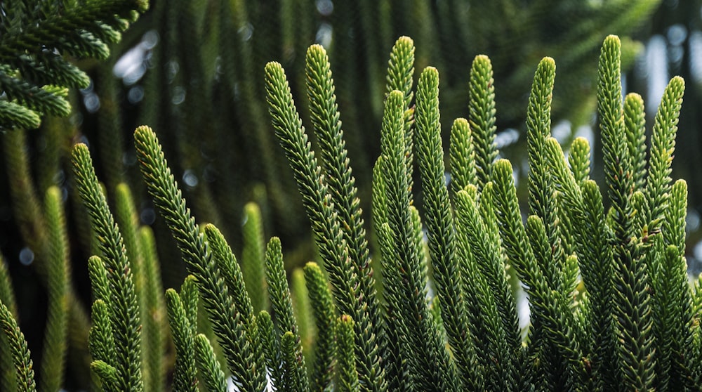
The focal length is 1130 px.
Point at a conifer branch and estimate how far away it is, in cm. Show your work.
Pixel: (343, 188)
Edges: (314, 45), (377, 353)
Apparent size = √((377 − 314)² + (353 − 45)²) = 314 px
True size ≈ 15.6 cm
Distance from the camera = focal length × true size ÷ apparent size = 1130 × 15.6 ÷ 314 = 56.1 cm
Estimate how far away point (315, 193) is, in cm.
55.2
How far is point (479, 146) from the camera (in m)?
0.607
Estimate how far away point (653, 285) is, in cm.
53.8
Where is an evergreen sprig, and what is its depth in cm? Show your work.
Pixel: (482, 116)
Edges: (481, 55), (481, 188)
Apparent size = 188 − 55 = 133 px
True size ≈ 7.2 cm
Distance from the camera = focal length × true size ÷ apparent size = 1130 × 7.2 ÷ 133 = 61.2 cm
